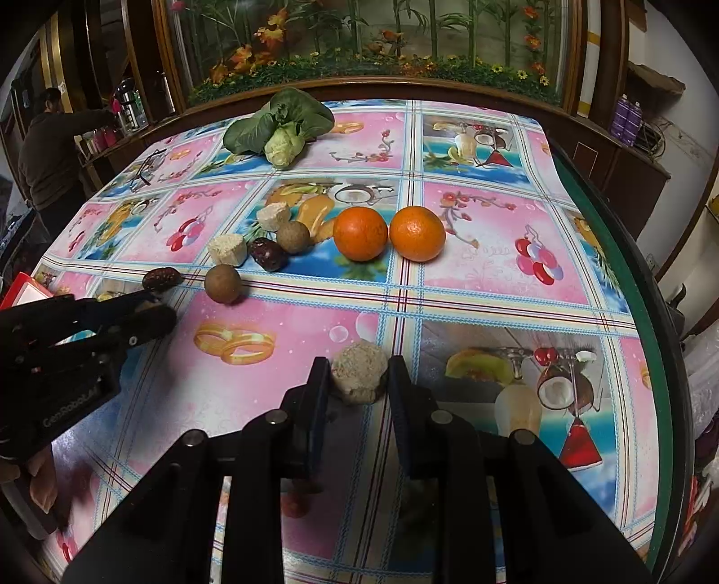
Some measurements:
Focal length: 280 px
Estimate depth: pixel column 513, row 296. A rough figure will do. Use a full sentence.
Along the camera's viewing axis, pixel column 513, row 296 is 6 inches out.
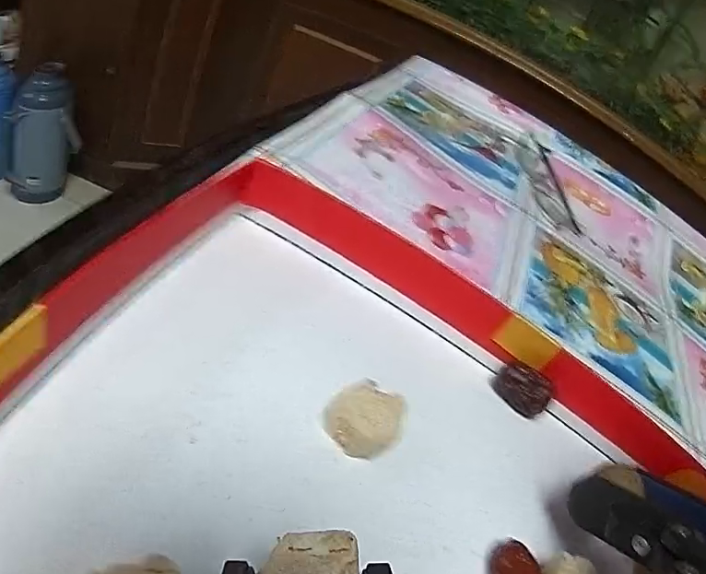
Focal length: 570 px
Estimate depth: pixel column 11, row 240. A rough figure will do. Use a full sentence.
Along the camera's viewing axis, pixel column 11, row 240 is 46 inches out.
